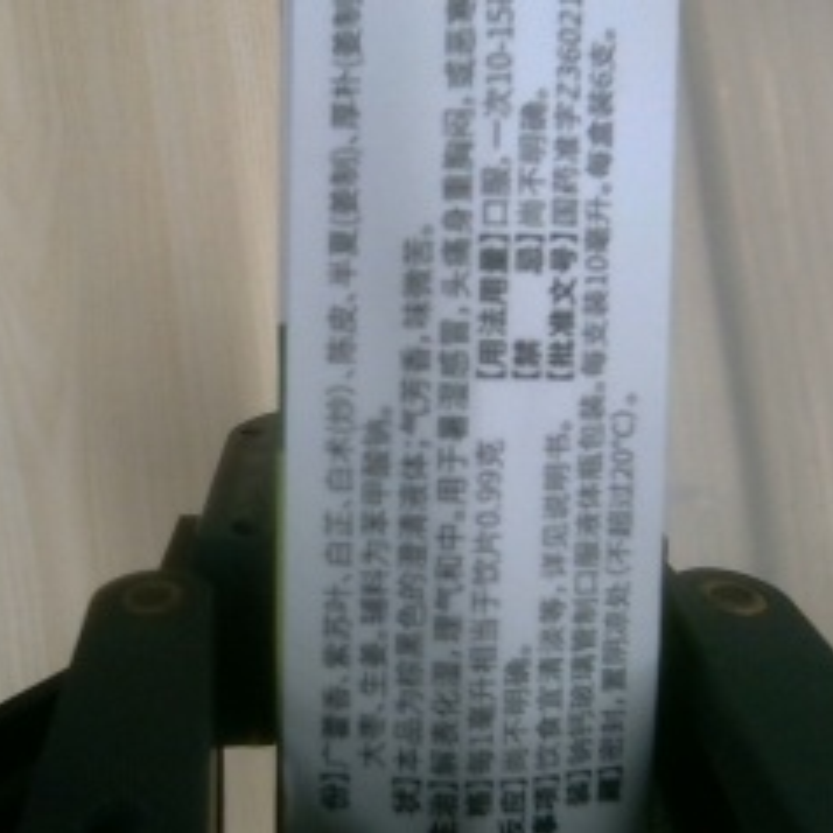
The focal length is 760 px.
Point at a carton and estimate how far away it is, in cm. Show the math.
Position in the image: (477, 316)
Edge pixels: (285, 418), (667, 421)
Size in pixels = sqrt((667 - 285)^2 + (421 - 418)^2) = 382 px
Real size: about 3.2 cm
Depth = focal length * real size / size in pixels = 760 * 3.2 / 382 = 6.4 cm
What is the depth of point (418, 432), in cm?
6.1
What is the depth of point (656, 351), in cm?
6.3
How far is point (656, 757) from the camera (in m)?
0.07
